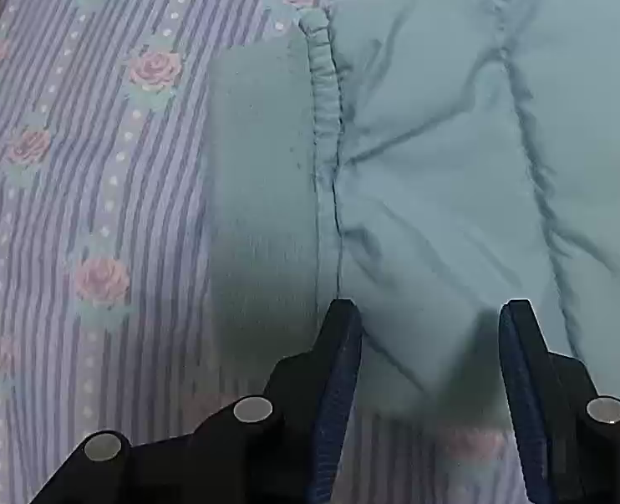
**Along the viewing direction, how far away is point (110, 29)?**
0.207 m

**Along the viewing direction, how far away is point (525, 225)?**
0.138 m

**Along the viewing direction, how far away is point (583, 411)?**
0.072 m

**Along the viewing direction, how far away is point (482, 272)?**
0.135 m

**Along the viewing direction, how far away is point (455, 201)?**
0.138 m

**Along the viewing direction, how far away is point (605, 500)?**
0.059 m

